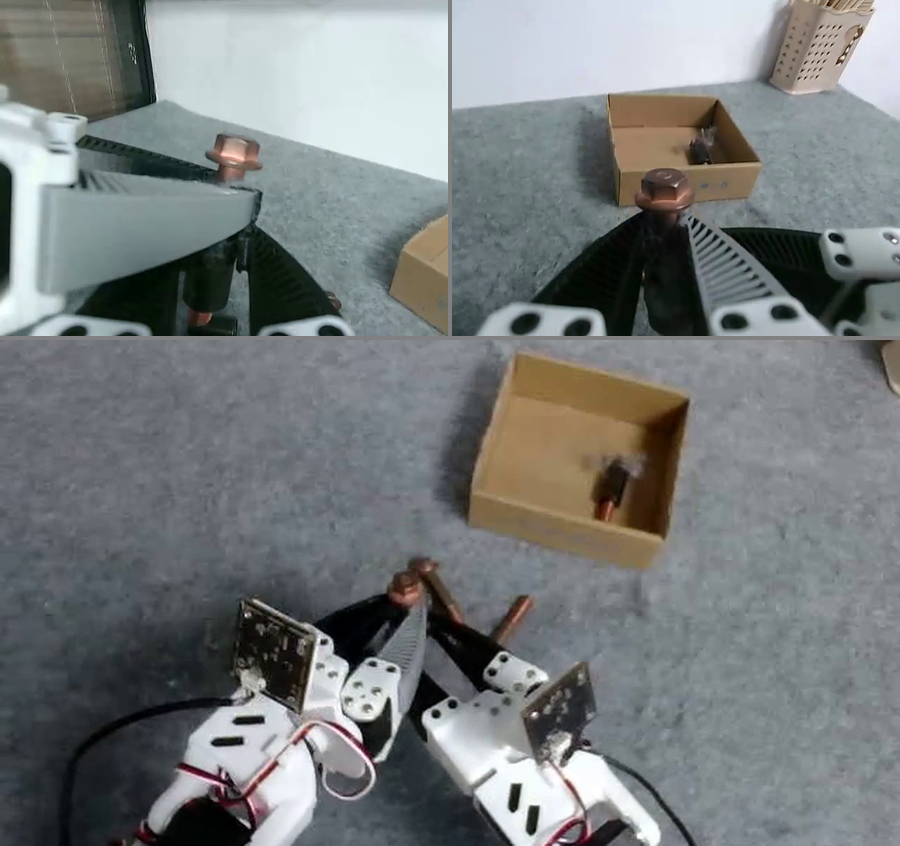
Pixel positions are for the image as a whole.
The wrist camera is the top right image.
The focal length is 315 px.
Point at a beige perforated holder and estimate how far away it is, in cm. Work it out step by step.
Position in the image: (819, 45)
Edge pixels: (785, 32), (852, 53)
Apparent size = sqrt((852 - 785)**2 + (53 - 32)**2) = 70 px
Real size ~ 13.3 cm
Distance = focal length * real size / apparent size = 315 * 13.3 / 70 = 59.9 cm
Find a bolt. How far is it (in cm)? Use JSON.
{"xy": [663, 191], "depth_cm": 10.6}
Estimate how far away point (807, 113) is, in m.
0.553
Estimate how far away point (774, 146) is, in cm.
46.0
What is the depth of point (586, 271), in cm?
9.2
